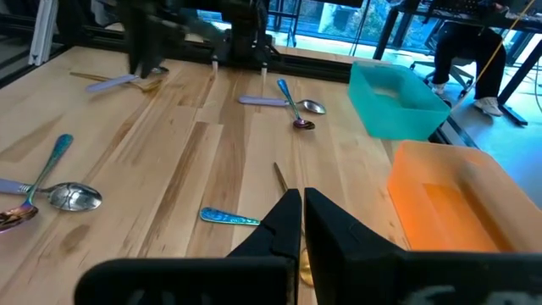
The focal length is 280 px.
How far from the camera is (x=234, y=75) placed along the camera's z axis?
0.58 m

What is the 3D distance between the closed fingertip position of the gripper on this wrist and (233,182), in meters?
0.25

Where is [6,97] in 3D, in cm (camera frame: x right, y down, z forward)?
(-41.4, -8.5, 41.8)

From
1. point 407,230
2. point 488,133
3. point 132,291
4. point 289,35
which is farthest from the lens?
point 289,35

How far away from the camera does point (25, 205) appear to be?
0.928 feet

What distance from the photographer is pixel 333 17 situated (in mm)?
3295

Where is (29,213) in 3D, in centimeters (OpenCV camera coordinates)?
(-24.9, 6.1, 27.5)

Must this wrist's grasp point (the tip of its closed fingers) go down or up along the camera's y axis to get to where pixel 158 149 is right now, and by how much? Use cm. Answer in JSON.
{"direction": "up", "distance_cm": 2.4}

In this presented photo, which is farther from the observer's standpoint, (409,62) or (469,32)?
(409,62)

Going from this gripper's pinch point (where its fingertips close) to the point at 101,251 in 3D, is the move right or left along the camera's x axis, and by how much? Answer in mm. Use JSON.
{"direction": "left", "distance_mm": 179}

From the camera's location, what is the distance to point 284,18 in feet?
11.10

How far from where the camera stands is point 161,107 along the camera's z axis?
45.8 centimetres

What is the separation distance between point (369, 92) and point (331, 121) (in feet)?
0.27

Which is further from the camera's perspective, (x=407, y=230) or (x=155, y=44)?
(x=155, y=44)

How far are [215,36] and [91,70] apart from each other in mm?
313

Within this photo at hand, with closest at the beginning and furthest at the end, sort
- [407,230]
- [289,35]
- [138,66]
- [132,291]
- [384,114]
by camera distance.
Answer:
[132,291]
[407,230]
[138,66]
[384,114]
[289,35]

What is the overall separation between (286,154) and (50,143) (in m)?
0.32

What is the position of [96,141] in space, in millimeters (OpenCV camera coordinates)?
(-246, -17, 374)

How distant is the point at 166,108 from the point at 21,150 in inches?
7.55

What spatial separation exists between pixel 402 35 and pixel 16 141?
148.05 inches

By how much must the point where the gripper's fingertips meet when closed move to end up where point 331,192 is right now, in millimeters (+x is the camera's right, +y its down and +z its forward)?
(62, 34, 255)

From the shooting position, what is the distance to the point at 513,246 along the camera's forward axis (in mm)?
312

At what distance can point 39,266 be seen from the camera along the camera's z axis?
0.799 ft

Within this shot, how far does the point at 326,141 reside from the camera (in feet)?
1.47

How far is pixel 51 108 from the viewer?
41.4cm

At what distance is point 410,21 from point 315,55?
3.17 m

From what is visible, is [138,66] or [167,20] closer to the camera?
[167,20]
